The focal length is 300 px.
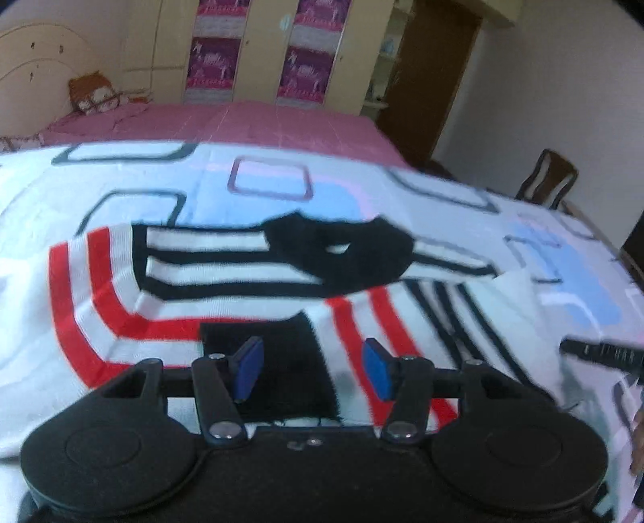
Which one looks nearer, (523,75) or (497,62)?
(523,75)

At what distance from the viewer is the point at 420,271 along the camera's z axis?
28.8 centimetres

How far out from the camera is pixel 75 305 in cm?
16.3

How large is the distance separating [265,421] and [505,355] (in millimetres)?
215

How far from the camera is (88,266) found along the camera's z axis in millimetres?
187

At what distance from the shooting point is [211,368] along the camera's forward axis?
3.51 inches

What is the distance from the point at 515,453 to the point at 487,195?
2.154ft

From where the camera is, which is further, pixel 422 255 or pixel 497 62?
pixel 497 62

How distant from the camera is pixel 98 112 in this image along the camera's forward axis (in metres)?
1.184

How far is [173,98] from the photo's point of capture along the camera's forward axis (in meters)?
1.921

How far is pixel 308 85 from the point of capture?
82.36 inches

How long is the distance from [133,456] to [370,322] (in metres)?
0.181

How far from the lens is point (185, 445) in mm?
51

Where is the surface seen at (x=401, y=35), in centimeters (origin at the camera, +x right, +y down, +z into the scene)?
(85.2, -231.2, 213.7)

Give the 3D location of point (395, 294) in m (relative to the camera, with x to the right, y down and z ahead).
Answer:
(0.064, 0.017, 0.232)

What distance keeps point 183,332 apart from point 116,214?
174 mm

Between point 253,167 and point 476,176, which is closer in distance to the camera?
point 253,167
